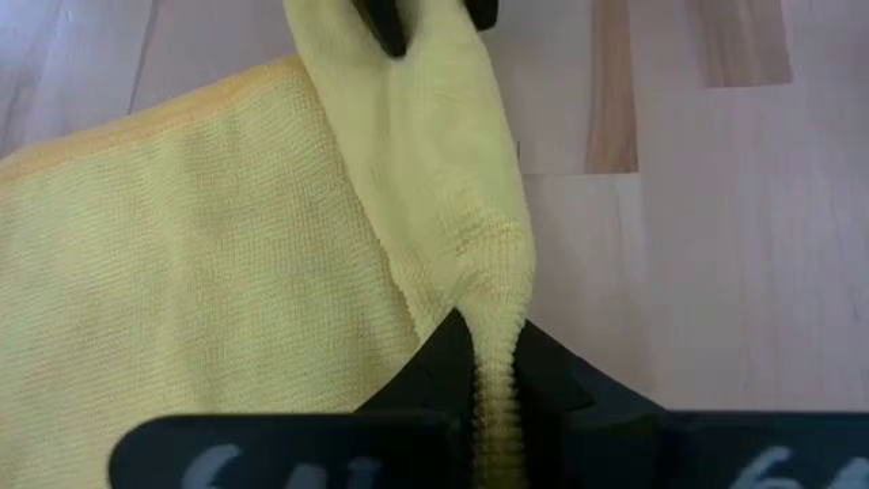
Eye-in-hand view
what depth is the yellow cloth at [251, 235] at
Tell me briefly.

Around 13.6 centimeters.

How far to the left or right of where the gripper is pointing is the yellow cloth at [251, 235]? Tell me briefly.

It comes to 6.8 centimeters left.

From the hand camera, give the yellow cloth at [251, 235]'s vertical offset from the gripper centerline. Tell me briefly.

Target offset 1.3 centimeters up.

